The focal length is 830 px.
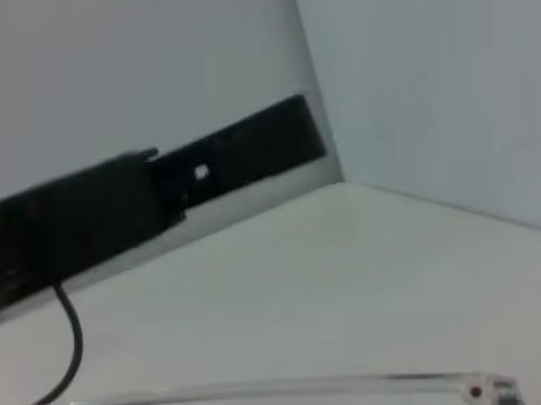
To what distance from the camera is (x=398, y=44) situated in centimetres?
71.2

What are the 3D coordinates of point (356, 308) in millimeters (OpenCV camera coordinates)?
(63, 78, 610)

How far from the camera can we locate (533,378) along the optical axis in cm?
47.3

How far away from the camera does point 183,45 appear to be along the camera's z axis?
2.580ft

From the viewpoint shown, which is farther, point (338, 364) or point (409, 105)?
point (409, 105)

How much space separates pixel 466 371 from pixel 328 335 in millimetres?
116

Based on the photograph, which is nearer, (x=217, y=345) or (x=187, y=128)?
(x=217, y=345)

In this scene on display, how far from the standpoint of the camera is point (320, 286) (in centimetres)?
66.3

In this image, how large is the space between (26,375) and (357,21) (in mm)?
413

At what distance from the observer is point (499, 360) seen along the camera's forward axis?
49.9 centimetres

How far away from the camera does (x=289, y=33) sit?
2.737 ft

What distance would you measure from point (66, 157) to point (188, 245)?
0.15m

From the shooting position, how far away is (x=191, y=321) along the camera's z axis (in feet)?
2.18

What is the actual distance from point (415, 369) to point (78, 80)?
1.349 feet

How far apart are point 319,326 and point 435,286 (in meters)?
0.09

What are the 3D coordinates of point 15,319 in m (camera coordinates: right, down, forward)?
(-0.233, 0.107, 0.761)

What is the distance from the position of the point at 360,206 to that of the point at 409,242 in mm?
124

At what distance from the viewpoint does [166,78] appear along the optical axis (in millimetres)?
787

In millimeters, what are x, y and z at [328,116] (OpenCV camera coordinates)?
(60, -90, 862)

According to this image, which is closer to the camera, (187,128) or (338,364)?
(338,364)

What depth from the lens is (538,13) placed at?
22.01 inches
